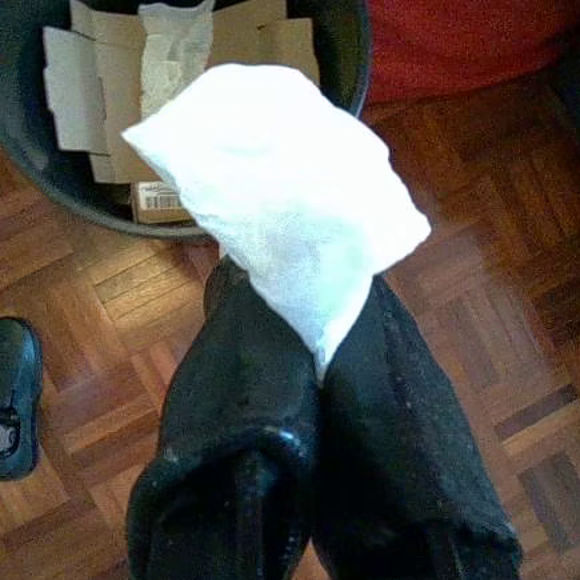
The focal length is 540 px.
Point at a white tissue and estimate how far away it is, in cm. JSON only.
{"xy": [178, 46], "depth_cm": 50.9}
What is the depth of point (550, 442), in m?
0.704
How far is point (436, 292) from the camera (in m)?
0.702
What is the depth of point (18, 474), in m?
0.645
